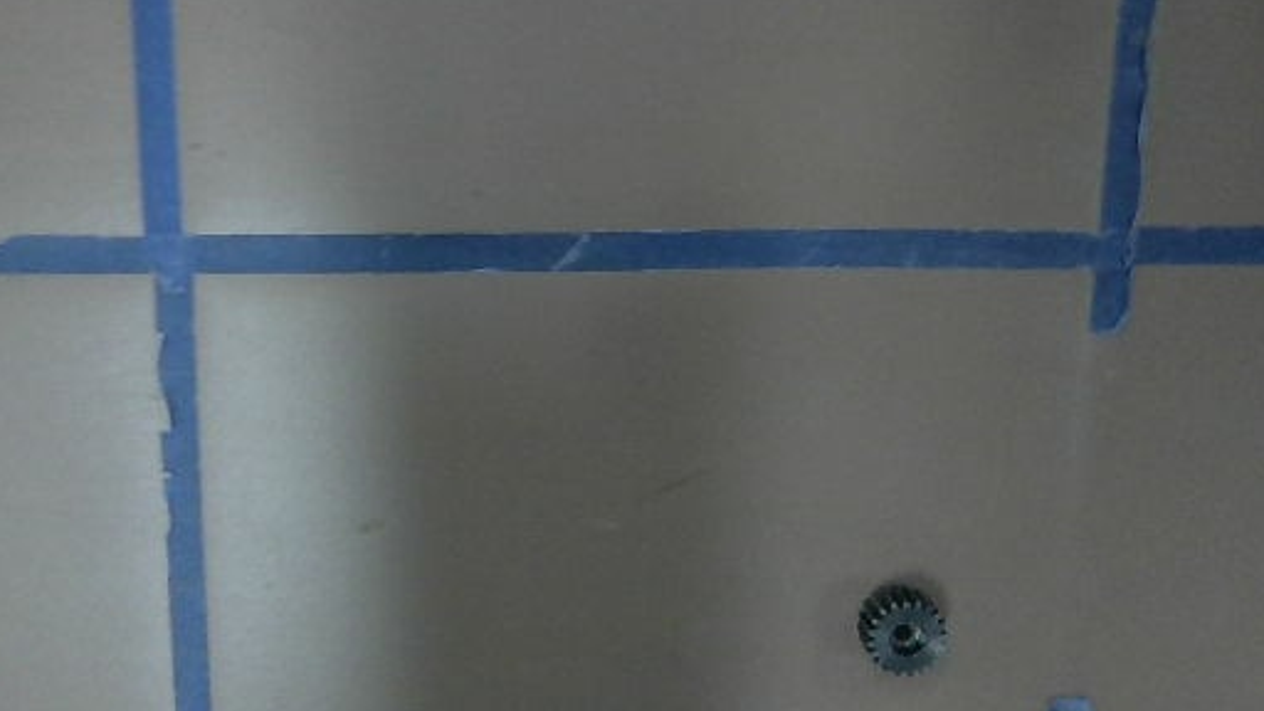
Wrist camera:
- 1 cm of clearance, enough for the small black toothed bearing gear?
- No.
